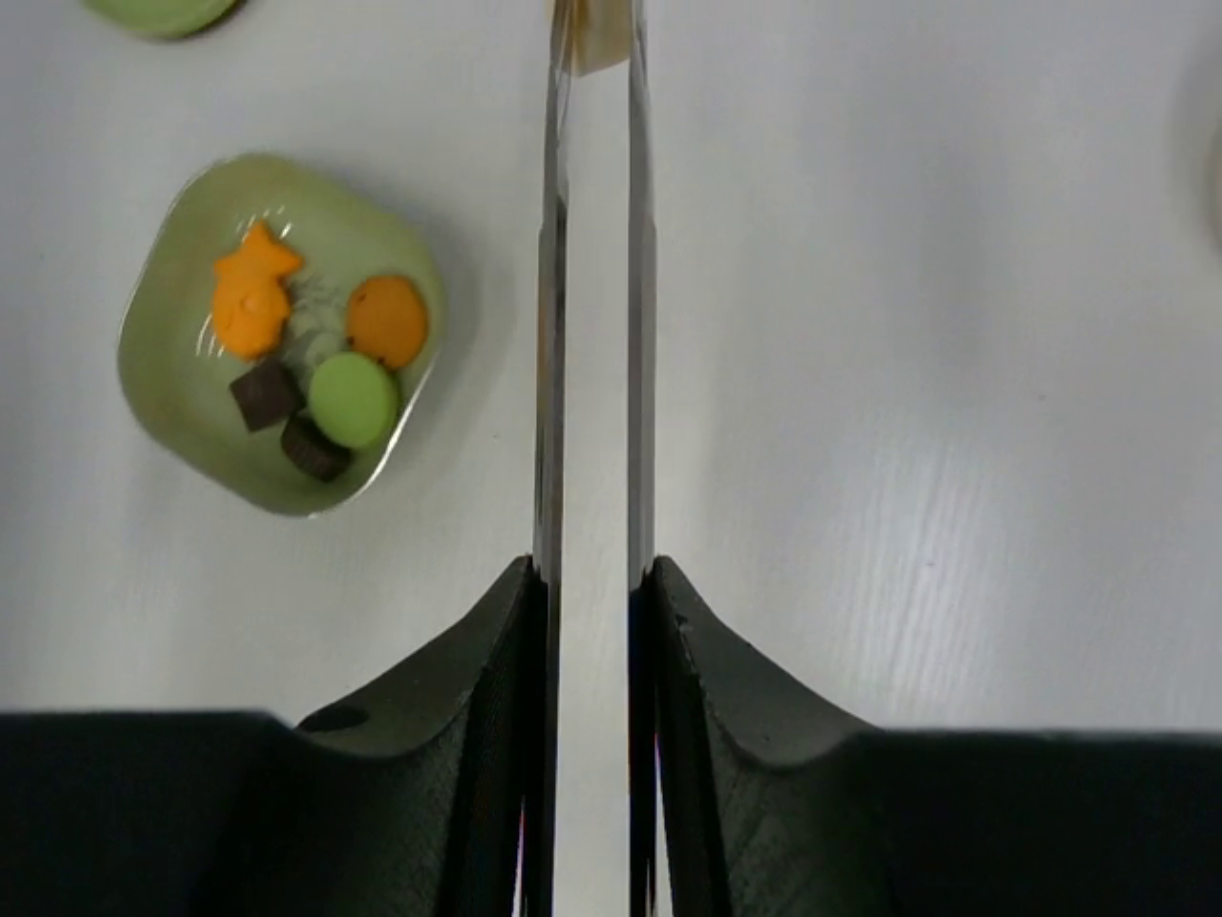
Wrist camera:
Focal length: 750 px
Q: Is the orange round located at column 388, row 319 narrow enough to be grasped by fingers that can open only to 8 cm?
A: yes
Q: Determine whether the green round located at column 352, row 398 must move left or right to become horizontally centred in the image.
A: right
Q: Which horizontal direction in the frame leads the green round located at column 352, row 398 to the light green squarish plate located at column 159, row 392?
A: left
